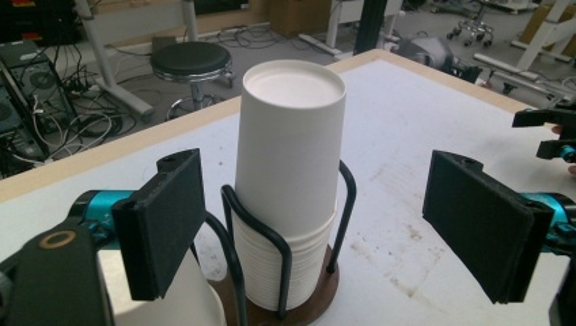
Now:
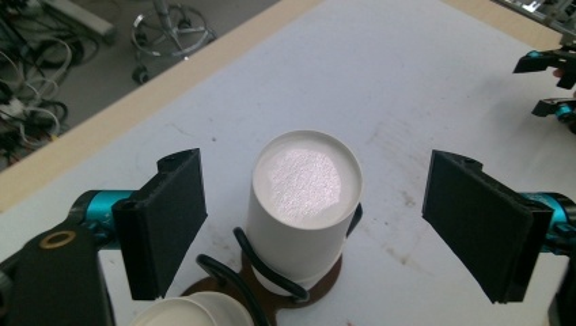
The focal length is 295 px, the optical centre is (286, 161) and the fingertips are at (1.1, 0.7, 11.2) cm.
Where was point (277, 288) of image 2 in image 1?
[263, 300]
